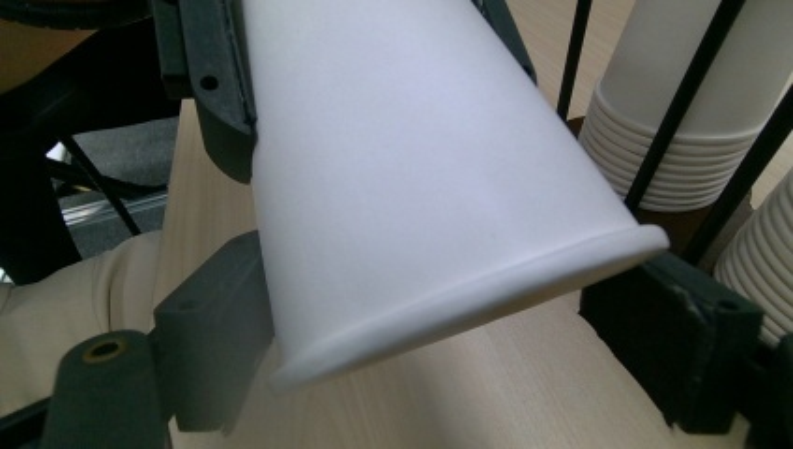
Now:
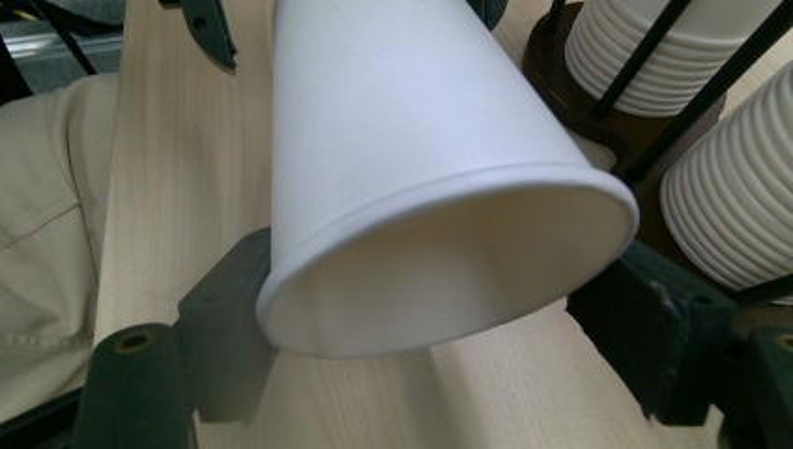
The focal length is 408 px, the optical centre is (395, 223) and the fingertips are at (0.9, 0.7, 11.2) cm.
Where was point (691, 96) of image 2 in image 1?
[720, 186]
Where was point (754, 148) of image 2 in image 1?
out of view
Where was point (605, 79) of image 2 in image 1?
[623, 182]
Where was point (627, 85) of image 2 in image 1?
[649, 185]
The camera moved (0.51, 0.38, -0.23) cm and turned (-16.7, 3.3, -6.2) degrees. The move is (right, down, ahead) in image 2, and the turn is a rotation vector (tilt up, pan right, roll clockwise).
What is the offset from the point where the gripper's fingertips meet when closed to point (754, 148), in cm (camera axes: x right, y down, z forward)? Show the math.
Match in image 1: out of view, so can't triangulate
Estimated depth ≈ 13.4 cm
Right of the camera = (x − centre x) × depth ÷ focal length = (754 − 395) × 13.4 ÷ 408 = 11.8 cm
Down from the camera = (y − centre y) × depth ÷ focal length = (148 − 223) × 13.4 ÷ 408 = -2.5 cm
From the fingertips = (right, down, depth) − fingertips = (11.8, -2.5, 13.4) − (0.9, 0.7, 11.2) = (10.9, -3.2, 2.2) cm
Between the fingers? no
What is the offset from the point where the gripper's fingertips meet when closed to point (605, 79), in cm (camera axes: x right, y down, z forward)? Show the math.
Match in image 1: (623, 182)
Lens distortion: small, but the point shifts too little to triangulate reliably
Estimated depth ≈ 19.6 cm
Right of the camera = (x − centre x) × depth ÷ focal length = (605 − 395) × 19.6 ÷ 408 = 10.1 cm
Down from the camera = (y − centre y) × depth ÷ focal length = (79 − 223) × 19.6 ÷ 408 = -6.9 cm
From the fingertips = (right, down, depth) − fingertips = (10.1, -6.9, 19.6) − (0.9, 0.7, 11.2) = (9.2, -7.6, 8.4) cm
Between the fingers? no
